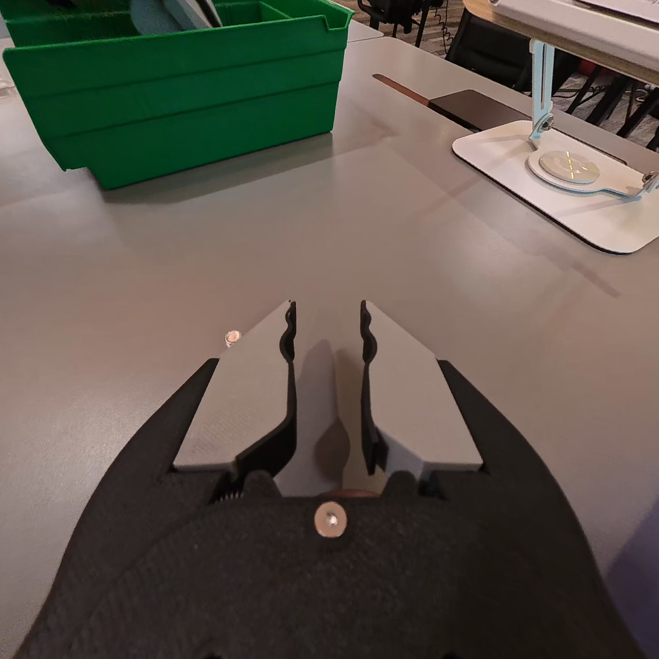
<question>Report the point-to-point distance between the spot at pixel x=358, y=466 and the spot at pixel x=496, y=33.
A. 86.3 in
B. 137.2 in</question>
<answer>A</answer>
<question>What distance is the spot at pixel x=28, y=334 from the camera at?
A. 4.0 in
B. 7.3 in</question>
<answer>B</answer>
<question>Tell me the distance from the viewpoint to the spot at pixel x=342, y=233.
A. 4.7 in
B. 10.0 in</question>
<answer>B</answer>
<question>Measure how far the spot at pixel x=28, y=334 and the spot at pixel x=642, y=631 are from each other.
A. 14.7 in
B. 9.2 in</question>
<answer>A</answer>
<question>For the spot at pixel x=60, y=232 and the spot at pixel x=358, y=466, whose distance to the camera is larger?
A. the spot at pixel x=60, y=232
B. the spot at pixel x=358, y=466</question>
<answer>A</answer>
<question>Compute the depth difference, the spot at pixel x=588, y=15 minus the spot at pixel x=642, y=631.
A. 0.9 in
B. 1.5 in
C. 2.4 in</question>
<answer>C</answer>
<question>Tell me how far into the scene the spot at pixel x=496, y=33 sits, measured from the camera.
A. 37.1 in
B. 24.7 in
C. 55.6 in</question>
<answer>C</answer>
